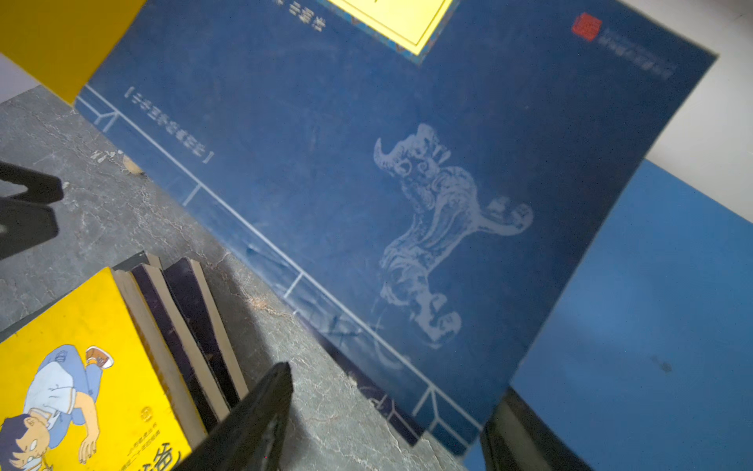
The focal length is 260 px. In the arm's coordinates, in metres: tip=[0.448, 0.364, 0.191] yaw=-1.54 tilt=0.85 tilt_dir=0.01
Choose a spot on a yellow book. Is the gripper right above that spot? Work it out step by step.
Yellow book: pixel (87, 411)
Where the gripper would land: (377, 377)
Offset right in the picture ≈ -0.201 m
Offset up in the picture ≈ -0.031 m
Picture right, in the arm's axes = (cos(yaw), sin(yaw)) = (cos(-1.54), sin(-1.54)) = (0.031, -1.000)
Picture up, in the arm's axes = (-sin(yaw), cos(yaw)) = (1.000, 0.031)
Move = offset right × picture right + offset up × picture up = -0.201 × (0.031, -1.000) + (-0.031) × (1.000, 0.031) = (-0.037, 0.200) m
Target = tip + move = (0.448, 0.364) + (-0.037, 0.200) = (0.411, 0.564) m
Length of the move = √((-0.037)² + 0.200²) = 0.203 m
Lined up (within 0.02 m)? 0.203 ≥ 0.02, so no
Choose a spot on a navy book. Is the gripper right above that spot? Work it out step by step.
Navy book: pixel (404, 151)
Where the gripper would land: (377, 377)
Offset right in the picture ≈ 0.008 m
Offset up in the picture ≈ 0.067 m
Picture right, in the arm's axes = (cos(yaw), sin(yaw)) = (cos(-1.54), sin(-1.54)) = (0.031, -1.000)
Picture up, in the arm's axes = (-sin(yaw), cos(yaw)) = (1.000, 0.031)
Move = offset right × picture right + offset up × picture up = 0.008 × (0.031, -1.000) + 0.067 × (1.000, 0.031) = (0.067, -0.006) m
Target = tip + move = (0.448, 0.364) + (0.067, -0.006) = (0.515, 0.358) m
Length of the move = √(0.067² + (-0.006)²) = 0.067 m
Lined up (within 0.02 m)? 0.067 ≥ 0.02, so no
